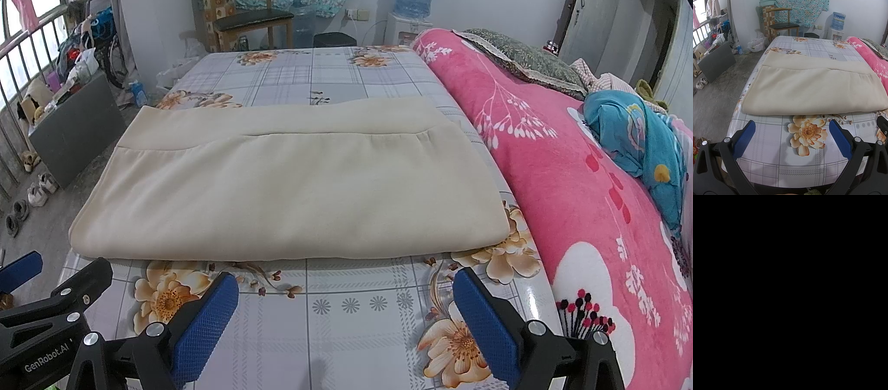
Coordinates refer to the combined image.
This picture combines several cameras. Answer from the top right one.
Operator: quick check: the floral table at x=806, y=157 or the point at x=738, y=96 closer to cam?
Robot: the floral table at x=806, y=157
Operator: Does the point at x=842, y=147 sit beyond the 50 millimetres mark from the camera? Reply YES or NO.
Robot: YES
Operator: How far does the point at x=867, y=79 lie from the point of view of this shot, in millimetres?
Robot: about 264 millimetres
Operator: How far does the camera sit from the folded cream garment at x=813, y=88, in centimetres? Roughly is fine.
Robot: about 23 centimetres
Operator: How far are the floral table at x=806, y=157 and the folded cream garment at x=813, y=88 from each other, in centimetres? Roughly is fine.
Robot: about 17 centimetres
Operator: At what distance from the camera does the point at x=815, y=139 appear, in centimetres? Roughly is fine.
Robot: about 19 centimetres
